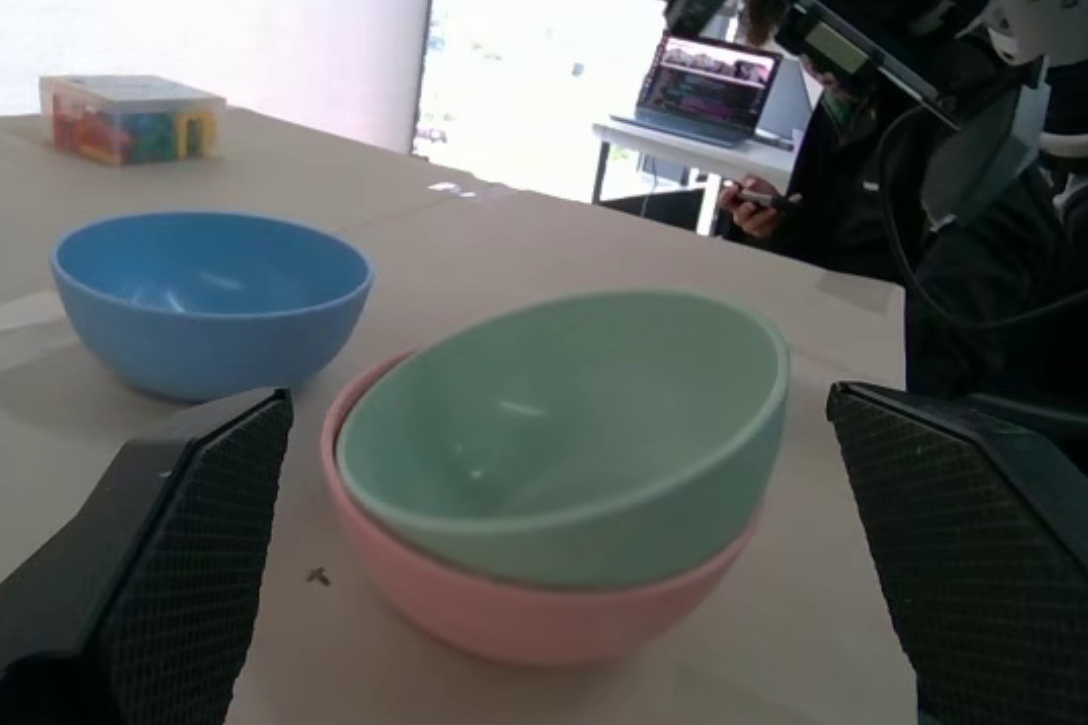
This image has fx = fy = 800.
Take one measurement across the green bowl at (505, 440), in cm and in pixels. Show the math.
True span ≈ 12.2 cm
Endpoints: (339, 440), (779, 440)
Apparent span = 779 - 339 = 440 px
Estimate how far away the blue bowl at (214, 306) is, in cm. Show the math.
True span ≈ 11.4 cm
Endpoints: (65, 306), (361, 306)
Apparent span = 361 - 65 = 296 px
Depth = focal length · true span / apparent span = 800 · 11.4 / 296 = 30.8 cm
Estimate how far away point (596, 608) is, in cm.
19.1
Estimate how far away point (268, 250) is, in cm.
40.6
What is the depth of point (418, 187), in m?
0.74
